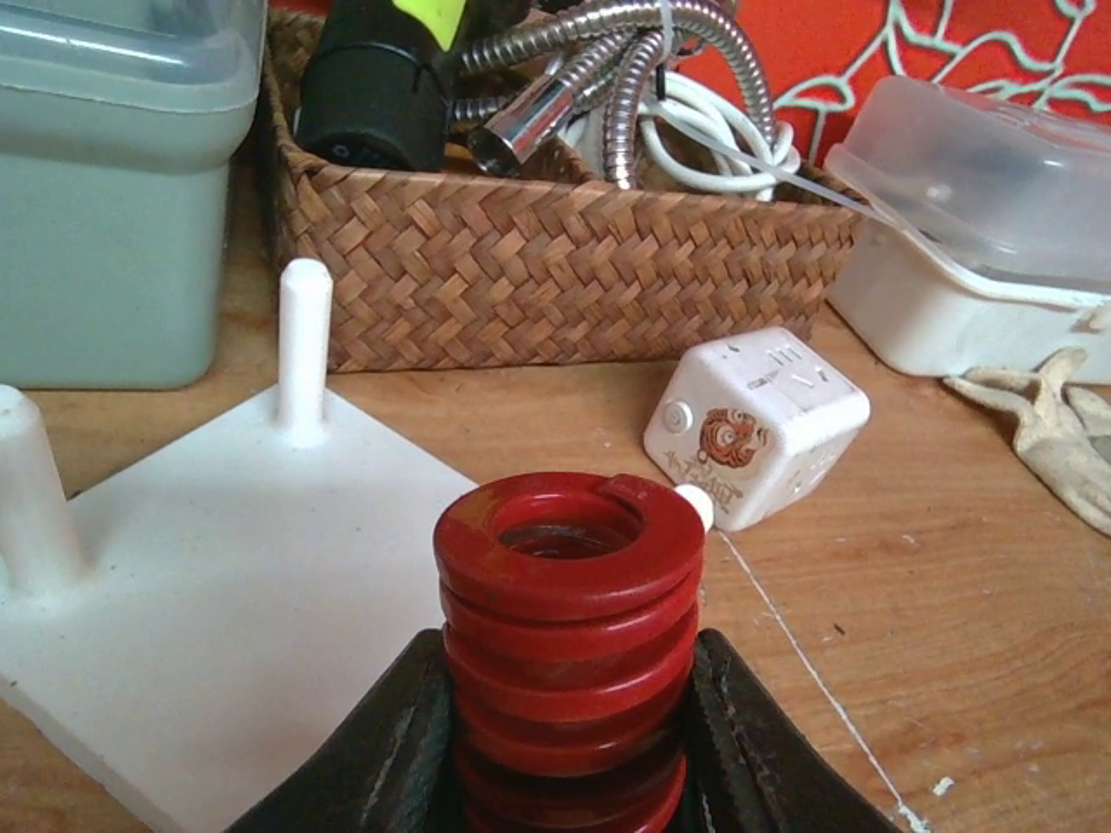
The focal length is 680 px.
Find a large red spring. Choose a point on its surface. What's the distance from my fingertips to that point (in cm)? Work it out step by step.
Where the fingertips would meet: pixel (572, 662), depth ≈ 9.5 cm
Large red spring: pixel (568, 571), depth ≈ 6.6 cm
Forward = object depth - fingertip depth = 6.6 - 9.5 = -2.9 cm
Right of the fingertips ≈ -0.1 cm
Down from the fingertips ≈ -1.9 cm
Total distance = sqrt(forward^2 + right^2 + down^2) = sqrt((-2.9)^2 + (-0.1)^2 + (-1.9)^2) = 3.5 cm
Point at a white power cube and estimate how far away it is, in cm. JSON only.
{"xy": [754, 417], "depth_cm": 23.5}
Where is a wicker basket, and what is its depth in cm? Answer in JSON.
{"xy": [549, 268], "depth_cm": 26.1}
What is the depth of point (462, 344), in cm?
27.1
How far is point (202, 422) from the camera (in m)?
0.23
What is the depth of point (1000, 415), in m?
0.41
